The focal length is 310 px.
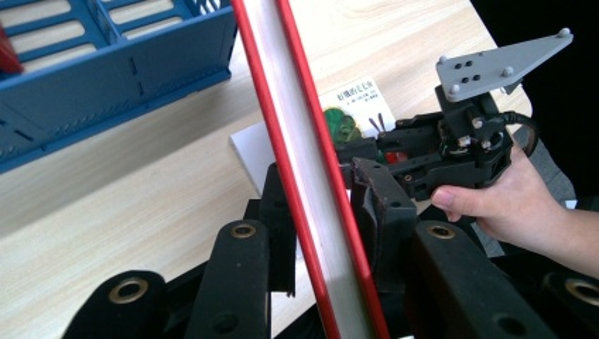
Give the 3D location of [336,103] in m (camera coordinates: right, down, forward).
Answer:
(0.041, -0.071, 0.330)

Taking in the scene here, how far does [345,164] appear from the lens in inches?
11.79

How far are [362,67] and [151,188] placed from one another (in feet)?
0.86

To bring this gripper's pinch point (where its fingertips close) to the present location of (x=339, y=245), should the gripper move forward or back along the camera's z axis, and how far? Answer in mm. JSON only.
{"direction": "back", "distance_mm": 34}

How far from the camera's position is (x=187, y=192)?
271mm

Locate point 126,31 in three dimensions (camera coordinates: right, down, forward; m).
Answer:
(-0.159, -0.127, 0.280)

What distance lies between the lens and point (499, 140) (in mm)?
221

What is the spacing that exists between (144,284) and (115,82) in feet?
0.67

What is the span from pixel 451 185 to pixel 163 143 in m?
0.25

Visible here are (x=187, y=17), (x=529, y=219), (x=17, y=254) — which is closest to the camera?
(x=17, y=254)

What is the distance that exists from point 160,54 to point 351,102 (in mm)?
196

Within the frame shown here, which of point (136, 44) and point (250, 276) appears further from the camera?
point (136, 44)

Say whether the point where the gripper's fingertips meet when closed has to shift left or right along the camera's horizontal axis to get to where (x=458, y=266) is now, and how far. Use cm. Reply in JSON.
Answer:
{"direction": "right", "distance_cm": 2.3}

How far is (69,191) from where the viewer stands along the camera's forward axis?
24.2 centimetres

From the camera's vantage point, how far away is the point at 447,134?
0.25m

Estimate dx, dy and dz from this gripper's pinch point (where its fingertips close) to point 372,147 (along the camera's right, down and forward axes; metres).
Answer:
(0.059, -0.028, 0.174)

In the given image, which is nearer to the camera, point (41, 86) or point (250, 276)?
point (250, 276)

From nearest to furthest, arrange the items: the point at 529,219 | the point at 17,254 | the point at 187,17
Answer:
1. the point at 17,254
2. the point at 529,219
3. the point at 187,17

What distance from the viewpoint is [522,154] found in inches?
10.09

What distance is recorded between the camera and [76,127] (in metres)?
0.24

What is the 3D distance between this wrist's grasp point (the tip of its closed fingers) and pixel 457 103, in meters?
0.16

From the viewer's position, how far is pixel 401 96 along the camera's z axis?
0.37m

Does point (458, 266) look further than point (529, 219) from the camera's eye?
No

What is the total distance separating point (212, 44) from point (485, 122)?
20.8 cm

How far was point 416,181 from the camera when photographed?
235 millimetres

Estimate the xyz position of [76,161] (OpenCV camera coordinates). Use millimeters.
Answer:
(-181, -7, 248)

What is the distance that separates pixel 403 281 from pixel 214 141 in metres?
0.24
